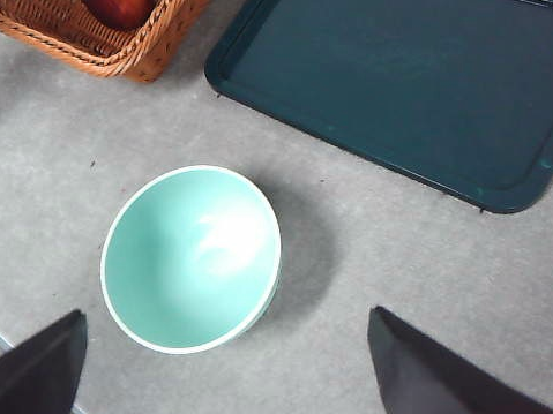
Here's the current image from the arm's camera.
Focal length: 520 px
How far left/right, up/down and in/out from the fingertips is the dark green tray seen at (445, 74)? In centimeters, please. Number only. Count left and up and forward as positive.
-15.3, 2.2, 27.1

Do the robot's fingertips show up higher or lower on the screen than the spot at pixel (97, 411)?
higher

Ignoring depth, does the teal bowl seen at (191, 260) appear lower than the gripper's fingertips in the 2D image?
no

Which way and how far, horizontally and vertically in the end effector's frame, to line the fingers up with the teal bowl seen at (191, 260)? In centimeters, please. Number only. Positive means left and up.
2.7, -10.5

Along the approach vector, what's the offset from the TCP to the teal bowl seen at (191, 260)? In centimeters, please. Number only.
23.2

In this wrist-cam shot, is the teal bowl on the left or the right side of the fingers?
left

